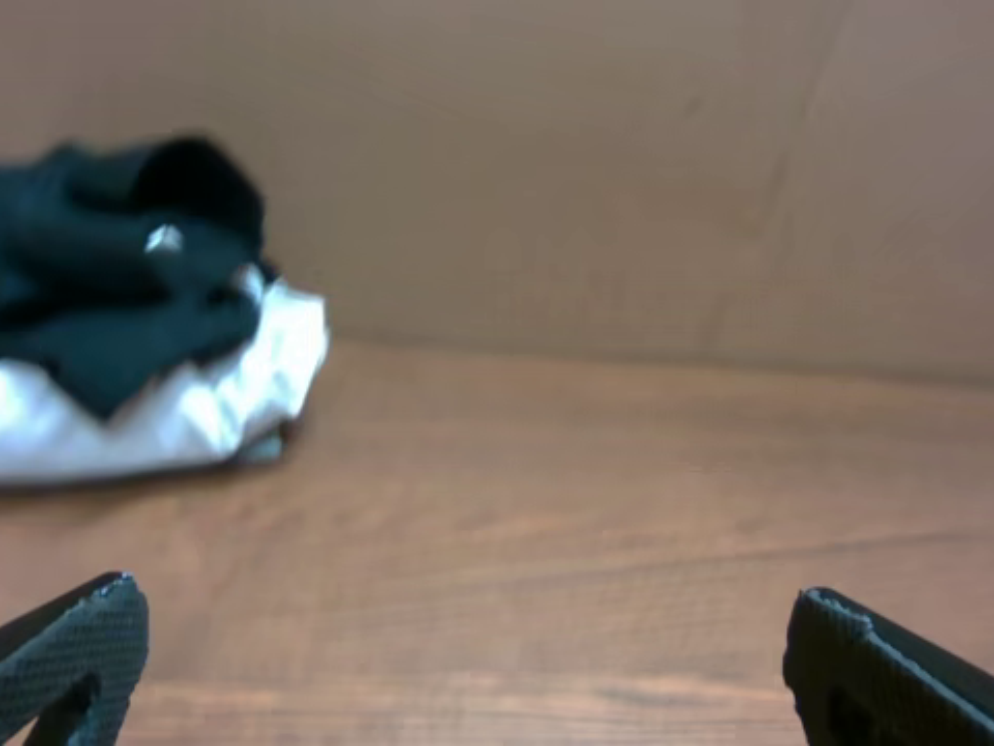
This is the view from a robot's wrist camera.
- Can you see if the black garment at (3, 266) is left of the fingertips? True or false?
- True.
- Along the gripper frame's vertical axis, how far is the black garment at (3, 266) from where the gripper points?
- Down: 1.1 inches.
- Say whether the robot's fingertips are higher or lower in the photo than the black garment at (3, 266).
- Lower.
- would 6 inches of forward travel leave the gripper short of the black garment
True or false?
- True.
